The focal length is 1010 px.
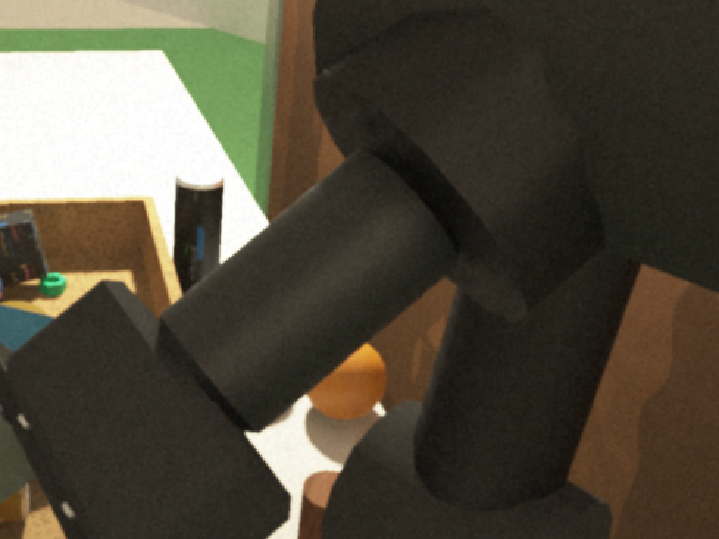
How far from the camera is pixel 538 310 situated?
499 millimetres

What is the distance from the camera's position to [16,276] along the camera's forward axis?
3.394 feet

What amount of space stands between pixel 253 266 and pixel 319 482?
51.2 cm

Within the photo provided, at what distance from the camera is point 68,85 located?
1.665m

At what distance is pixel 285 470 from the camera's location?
84.9 centimetres

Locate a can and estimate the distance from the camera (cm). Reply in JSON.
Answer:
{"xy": [197, 223], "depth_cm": 104.0}

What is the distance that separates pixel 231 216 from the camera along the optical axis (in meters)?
1.277

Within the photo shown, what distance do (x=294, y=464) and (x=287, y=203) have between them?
3.920 feet

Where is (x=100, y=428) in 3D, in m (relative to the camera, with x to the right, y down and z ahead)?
(-0.063, 0.039, 0.243)

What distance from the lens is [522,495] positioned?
532 millimetres

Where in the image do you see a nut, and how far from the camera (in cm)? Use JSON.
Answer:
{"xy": [52, 285], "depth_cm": 104.0}

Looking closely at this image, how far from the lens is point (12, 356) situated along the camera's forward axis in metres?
0.270

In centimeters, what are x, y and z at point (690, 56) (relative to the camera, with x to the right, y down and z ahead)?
(6.8, -4.4, 21.8)

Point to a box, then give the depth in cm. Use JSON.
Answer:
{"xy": [3, 246], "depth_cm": 101.1}

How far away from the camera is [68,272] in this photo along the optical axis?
3.593 feet
